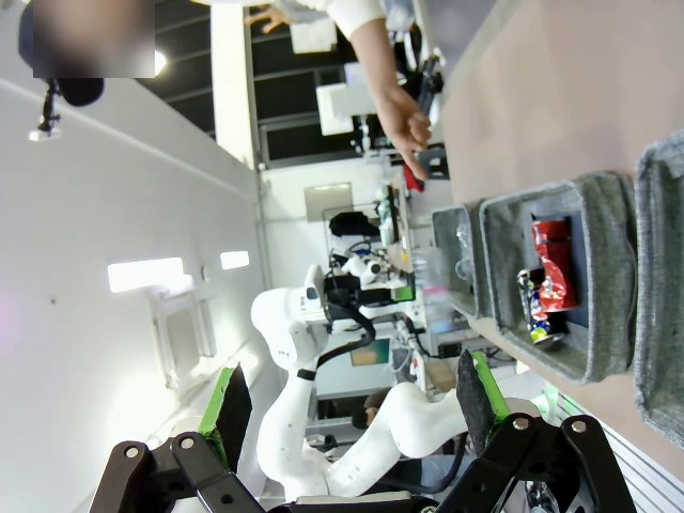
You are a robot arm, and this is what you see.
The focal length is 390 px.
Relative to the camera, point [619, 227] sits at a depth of 31.9cm.
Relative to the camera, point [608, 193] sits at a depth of 32.6cm.
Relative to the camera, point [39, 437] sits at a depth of 124.5cm.
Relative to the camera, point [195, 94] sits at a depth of 520.3cm.
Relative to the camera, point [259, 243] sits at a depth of 579.9cm.
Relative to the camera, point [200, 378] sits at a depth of 309.9cm.
